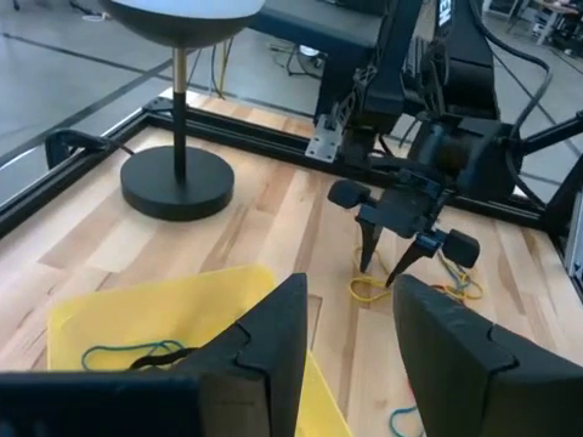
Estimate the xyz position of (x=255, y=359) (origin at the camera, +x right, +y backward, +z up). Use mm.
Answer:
(-6, -62, -22)

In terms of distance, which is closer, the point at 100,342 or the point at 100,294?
the point at 100,294

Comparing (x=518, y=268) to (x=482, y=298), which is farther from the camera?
(x=518, y=268)

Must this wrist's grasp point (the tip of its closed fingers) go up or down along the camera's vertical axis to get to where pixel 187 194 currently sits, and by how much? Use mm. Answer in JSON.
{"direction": "up", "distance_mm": 51}

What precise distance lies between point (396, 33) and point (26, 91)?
2677 millimetres

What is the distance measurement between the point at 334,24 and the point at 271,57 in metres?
3.044

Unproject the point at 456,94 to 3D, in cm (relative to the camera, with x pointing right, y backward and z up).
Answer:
(16.9, -39.3, 12.8)

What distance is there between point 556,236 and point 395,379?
1.481ft

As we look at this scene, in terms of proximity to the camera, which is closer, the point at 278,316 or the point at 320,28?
the point at 278,316

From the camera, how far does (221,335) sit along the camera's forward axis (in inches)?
2.79

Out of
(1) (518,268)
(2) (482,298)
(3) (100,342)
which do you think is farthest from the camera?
(1) (518,268)

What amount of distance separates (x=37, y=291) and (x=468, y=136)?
0.455 metres

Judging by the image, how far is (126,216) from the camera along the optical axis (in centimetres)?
51.4

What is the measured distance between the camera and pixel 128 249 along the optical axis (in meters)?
0.469

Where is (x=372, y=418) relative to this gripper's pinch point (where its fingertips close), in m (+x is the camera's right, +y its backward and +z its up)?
(0.057, -0.245, -0.163)

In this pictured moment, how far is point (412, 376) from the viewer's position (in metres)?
0.090

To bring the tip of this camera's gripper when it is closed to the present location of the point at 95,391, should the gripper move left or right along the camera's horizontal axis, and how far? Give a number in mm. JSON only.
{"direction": "left", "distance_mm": 35}

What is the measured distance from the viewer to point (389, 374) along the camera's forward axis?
391 millimetres

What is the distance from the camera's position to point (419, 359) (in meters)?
0.084

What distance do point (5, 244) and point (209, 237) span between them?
0.217 meters

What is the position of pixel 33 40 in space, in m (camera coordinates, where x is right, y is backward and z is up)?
(-1.960, -3.111, 1.355)

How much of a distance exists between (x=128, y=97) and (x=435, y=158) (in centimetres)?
267.5

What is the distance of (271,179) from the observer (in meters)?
0.636

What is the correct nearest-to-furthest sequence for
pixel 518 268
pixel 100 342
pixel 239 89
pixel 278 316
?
pixel 278 316, pixel 100 342, pixel 518 268, pixel 239 89

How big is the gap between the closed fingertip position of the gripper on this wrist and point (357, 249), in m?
0.433

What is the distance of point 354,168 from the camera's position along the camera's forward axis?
2.213 ft

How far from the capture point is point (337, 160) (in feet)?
2.228
